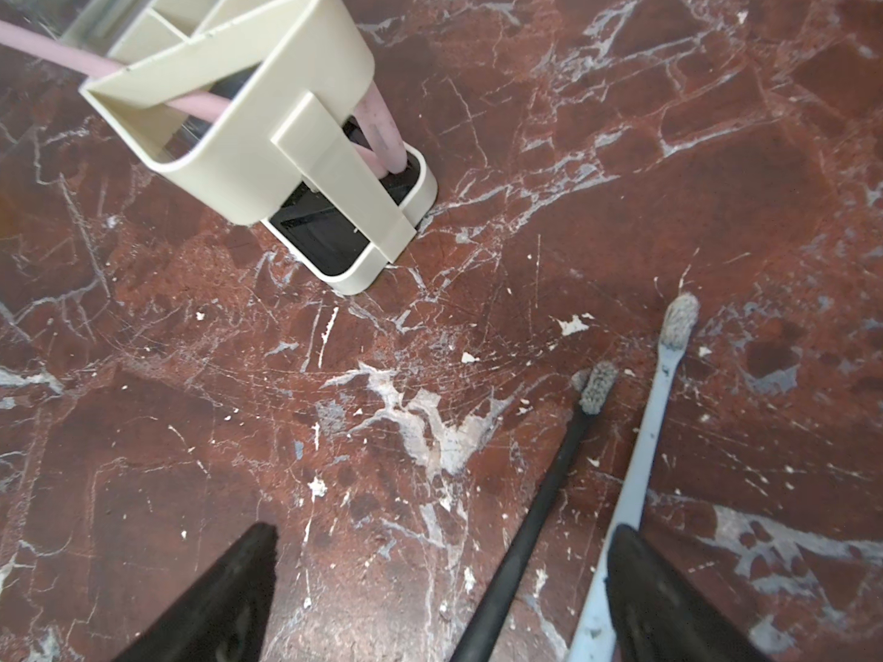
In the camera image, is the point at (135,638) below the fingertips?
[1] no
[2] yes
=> 2
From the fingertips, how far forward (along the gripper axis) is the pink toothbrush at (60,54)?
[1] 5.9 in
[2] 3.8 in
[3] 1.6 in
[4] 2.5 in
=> 2
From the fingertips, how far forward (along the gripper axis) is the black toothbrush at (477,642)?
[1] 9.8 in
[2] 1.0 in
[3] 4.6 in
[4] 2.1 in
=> 2
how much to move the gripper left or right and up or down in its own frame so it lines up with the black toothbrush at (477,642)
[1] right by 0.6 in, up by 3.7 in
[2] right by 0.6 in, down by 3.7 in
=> 2
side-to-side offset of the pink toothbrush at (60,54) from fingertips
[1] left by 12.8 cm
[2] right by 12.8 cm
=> 1
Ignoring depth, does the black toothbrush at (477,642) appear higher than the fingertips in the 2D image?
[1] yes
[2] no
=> 2
